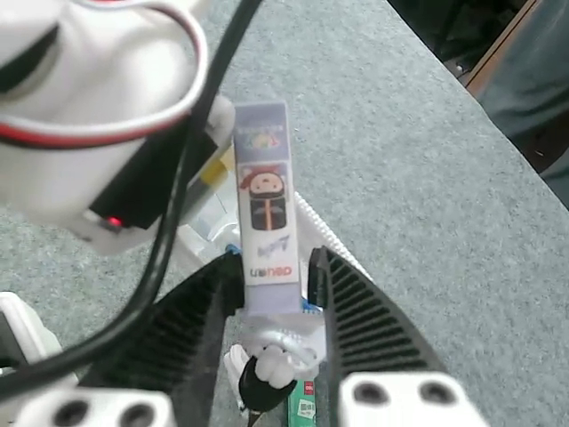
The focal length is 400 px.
How far from the camera would you say pixel (96,119) is? Measure in m. 0.089
How far from the camera would you say the long lilac pull tag at (264,205) is? Measure in m. 0.125
How far from the camera would you say pixel (91,408) is? Measure in m. 0.070
How far from the camera would you say pixel (68,325) is? Measure in m. 0.283
How far from the camera would you say pixel (268,297) is? Measure in m. 0.128
How far from the camera would you say pixel (308,153) is? Measure in m. 0.401
Between pixel (328,150) and the long lilac pull tag at (264,205), how far is it? Measure in m. 0.294
